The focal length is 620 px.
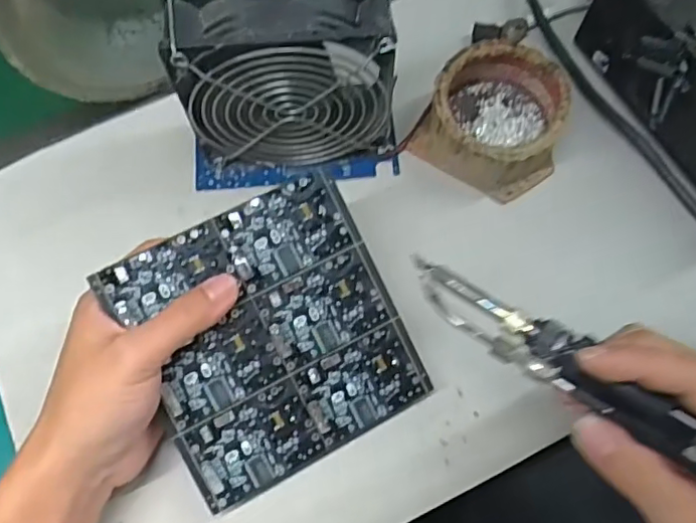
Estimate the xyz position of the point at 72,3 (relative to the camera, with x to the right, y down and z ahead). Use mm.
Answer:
(-171, -160, 382)

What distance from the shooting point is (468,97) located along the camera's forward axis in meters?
0.429

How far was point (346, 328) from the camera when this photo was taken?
0.340 m

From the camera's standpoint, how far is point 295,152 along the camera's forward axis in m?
0.399

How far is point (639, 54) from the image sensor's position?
37.9cm

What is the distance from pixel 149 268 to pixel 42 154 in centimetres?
16.7

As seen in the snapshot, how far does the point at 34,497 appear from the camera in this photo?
0.283 m

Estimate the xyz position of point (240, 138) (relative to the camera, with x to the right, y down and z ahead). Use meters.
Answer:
(-0.065, -0.075, 0.377)

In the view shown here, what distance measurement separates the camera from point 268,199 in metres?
0.332

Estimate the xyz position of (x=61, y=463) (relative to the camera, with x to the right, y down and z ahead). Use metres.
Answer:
(-0.132, 0.093, 0.285)

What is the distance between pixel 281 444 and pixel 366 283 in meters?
0.099

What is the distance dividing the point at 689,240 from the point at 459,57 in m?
0.189

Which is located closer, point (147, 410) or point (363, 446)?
point (147, 410)

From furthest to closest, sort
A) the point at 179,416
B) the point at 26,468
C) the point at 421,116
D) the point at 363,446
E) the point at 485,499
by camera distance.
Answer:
the point at 485,499 → the point at 421,116 → the point at 363,446 → the point at 179,416 → the point at 26,468

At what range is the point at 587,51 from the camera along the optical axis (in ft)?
1.403

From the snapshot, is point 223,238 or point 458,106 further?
point 458,106

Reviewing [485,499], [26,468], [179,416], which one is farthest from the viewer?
[485,499]

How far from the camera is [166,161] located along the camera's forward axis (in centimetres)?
42.1

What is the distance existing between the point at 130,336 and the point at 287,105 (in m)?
0.155

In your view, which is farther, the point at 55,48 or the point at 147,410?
the point at 55,48

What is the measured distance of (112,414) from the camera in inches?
11.35

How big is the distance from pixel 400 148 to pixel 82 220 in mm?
216

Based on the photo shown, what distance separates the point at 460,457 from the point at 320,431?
0.083 meters
